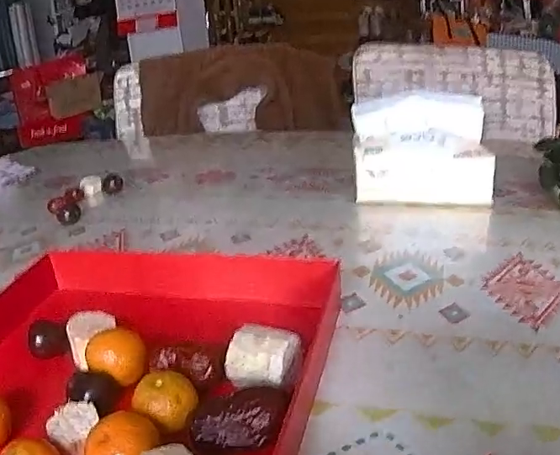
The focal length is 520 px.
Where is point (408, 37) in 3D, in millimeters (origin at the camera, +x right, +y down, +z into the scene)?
(794, -1198, 3002)

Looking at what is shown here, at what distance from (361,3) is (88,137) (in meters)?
2.296

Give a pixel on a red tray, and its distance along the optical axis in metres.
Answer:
(115, 276), 0.373 metres

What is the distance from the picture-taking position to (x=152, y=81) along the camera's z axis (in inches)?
41.32

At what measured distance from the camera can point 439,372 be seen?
275 mm

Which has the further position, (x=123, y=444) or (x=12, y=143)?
(x=12, y=143)

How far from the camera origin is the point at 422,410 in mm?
249

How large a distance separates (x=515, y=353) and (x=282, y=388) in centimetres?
14.9

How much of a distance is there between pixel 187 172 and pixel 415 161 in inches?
11.98

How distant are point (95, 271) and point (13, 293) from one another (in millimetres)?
66

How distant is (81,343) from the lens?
0.927 feet

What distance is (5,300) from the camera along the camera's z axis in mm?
333

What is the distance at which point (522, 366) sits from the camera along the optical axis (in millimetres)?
271

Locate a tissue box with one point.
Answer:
(422,154)

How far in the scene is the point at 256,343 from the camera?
253 mm

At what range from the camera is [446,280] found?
367 millimetres

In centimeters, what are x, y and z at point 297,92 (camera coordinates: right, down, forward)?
(3.6, -27.0, 100.4)

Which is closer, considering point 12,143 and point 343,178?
point 343,178
